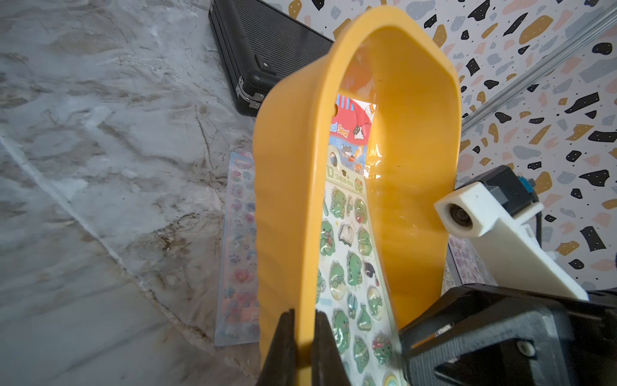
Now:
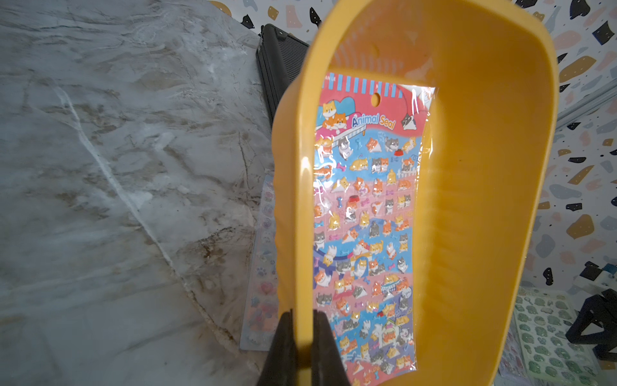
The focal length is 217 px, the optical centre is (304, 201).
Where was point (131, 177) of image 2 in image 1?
[55, 161]
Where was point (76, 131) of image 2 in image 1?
out of view
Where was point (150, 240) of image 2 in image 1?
[88, 236]
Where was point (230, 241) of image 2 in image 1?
[194, 229]
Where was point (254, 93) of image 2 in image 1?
[210, 61]
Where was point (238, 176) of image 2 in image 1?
[199, 155]
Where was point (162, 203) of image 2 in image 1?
[101, 191]
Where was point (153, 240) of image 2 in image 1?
[93, 235]
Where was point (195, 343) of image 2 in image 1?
[159, 348]
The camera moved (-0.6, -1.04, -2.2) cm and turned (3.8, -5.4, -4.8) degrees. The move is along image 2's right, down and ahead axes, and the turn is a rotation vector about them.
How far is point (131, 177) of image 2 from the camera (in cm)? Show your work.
Same point in image 1: (55, 161)
Lens distortion: small
Without the rotation = (55, 161) rotated by (-3.8, 5.4, 4.8) degrees = (103, 161)
Disparity in x = 103 - 131 = -28 px
Pixels from centre = 103 - 304 = -201 px
Depth = (focal length × move right - pixels from centre × move ahead) / disparity = (217 × (-0.6) - (-201) × (-2.2)) / (-28) = (-130.2 - 442.2) / (-28) = -572.4 / (-28) = 20.4 cm
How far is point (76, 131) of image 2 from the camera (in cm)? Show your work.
Same point in image 1: out of view, so can't triangulate
Estimated depth ≈ 19.8 cm
